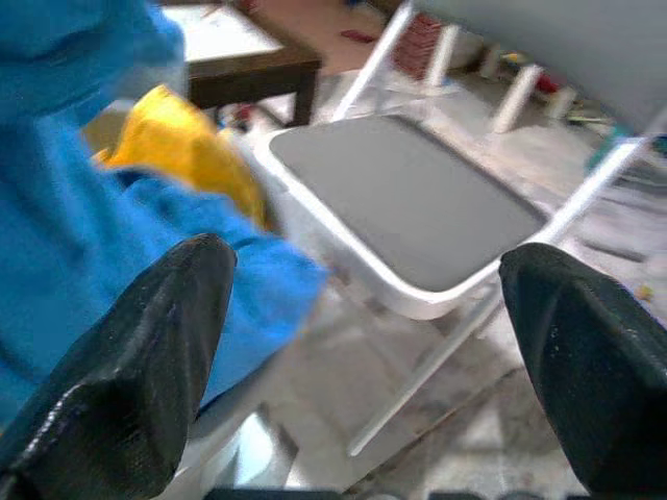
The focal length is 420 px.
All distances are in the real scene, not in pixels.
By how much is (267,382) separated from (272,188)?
0.508 feet

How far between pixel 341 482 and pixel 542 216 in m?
0.584

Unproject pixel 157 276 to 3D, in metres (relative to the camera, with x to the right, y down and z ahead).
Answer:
(-0.032, 0.006, 0.077)

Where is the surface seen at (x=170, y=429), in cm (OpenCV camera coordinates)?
(-2.8, 3.2, 7.3)

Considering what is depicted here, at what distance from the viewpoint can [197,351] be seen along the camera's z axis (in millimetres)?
83

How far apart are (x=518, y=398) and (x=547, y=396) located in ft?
3.130

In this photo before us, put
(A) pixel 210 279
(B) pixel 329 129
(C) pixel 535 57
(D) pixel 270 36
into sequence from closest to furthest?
(A) pixel 210 279, (C) pixel 535 57, (B) pixel 329 129, (D) pixel 270 36

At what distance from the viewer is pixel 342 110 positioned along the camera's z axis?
0.793m

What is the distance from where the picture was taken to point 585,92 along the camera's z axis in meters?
0.592

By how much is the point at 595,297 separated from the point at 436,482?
84.0 cm

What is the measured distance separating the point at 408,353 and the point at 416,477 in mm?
250

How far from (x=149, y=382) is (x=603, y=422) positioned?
0.238ft

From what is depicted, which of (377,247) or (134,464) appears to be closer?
(134,464)

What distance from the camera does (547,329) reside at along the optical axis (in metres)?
0.082

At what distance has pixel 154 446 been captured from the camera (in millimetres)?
68

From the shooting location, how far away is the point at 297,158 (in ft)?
2.106

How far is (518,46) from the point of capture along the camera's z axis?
639mm

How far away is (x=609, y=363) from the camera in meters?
0.066

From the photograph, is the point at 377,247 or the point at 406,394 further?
the point at 406,394

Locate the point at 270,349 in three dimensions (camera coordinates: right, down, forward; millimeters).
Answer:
(-31, 50, 204)

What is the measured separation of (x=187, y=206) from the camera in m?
0.247

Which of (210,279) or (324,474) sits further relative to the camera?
(324,474)

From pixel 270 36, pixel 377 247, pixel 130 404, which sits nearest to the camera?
pixel 130 404
